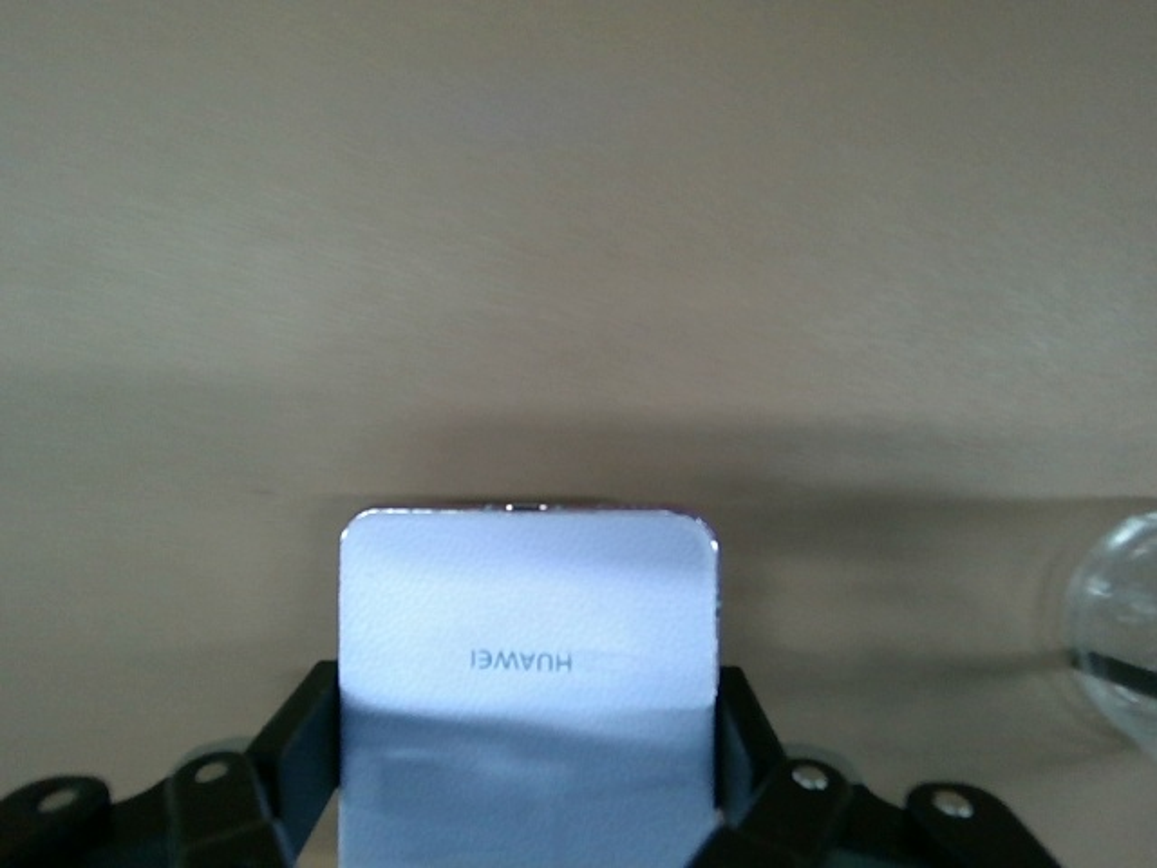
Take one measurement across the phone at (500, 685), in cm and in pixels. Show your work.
Real size ~ 7.4 cm
Endpoints: (340, 685), (716, 685)
Size in the image = 716 - 340 = 376 px
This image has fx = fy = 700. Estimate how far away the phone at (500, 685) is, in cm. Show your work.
Distance = focal length * real size / size in the image = 700 * 7.4 / 376 = 13.8 cm
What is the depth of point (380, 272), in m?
0.159
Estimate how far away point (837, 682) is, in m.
0.173
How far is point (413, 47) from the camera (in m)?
0.156
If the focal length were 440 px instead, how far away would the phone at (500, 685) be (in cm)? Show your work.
Distance = focal length * real size / size in the image = 440 * 7.4 / 376 = 8.7 cm
